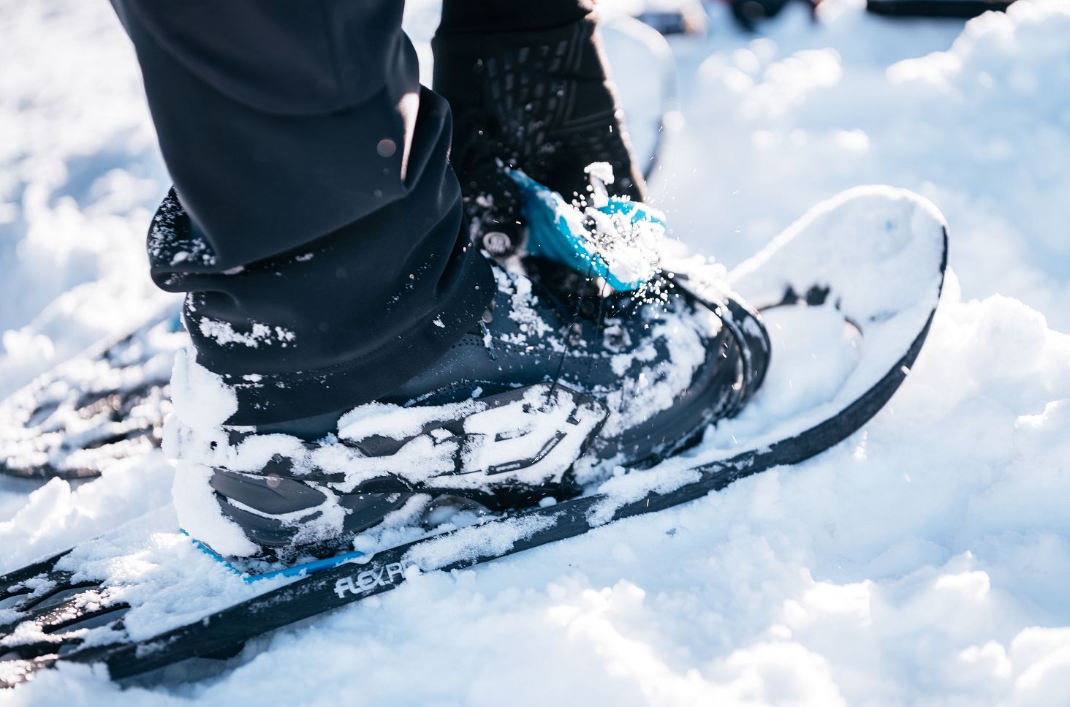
Question: Is the black snow boot at (x=479, y=414) more than 28 cm wide, edge to edge?
[1] Yes
[2] No
Answer: [2]

Question: How long is the black snow boot at (x=479, y=414) at its longest point?
[1] 8.0 cm
[2] 15.2 cm
[3] 29.0 cm
Answer: [3]

